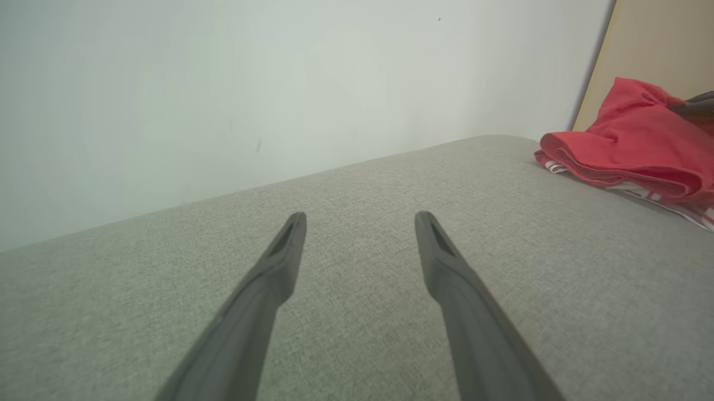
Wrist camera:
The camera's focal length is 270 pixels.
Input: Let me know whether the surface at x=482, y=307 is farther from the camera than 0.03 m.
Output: yep
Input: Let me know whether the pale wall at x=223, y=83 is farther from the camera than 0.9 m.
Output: nope
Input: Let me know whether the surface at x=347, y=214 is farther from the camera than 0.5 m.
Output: nope
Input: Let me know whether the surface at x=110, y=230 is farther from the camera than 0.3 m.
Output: nope
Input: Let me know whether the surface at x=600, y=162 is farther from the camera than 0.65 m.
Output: nope
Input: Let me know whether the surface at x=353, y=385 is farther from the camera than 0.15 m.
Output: nope
